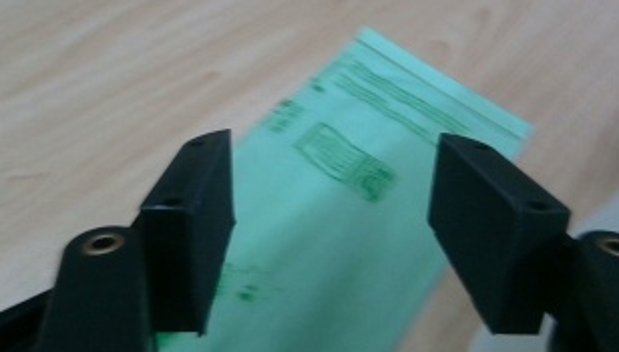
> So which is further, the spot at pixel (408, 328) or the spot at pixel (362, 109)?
spot at pixel (362, 109)
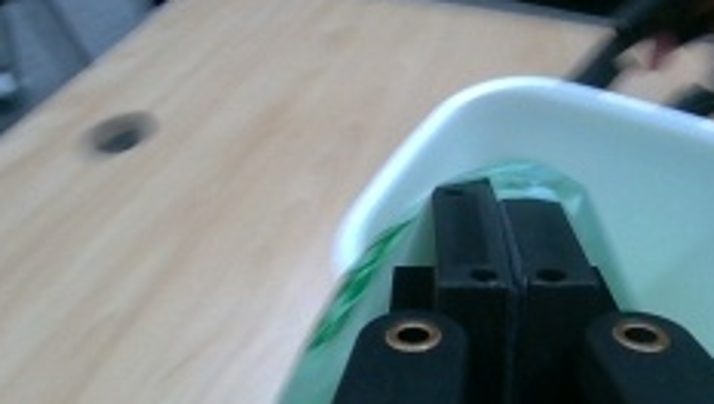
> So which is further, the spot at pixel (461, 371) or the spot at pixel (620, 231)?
spot at pixel (620, 231)
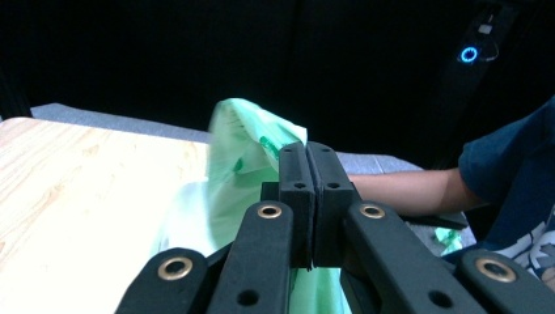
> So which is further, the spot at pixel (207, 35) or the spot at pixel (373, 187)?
spot at pixel (207, 35)
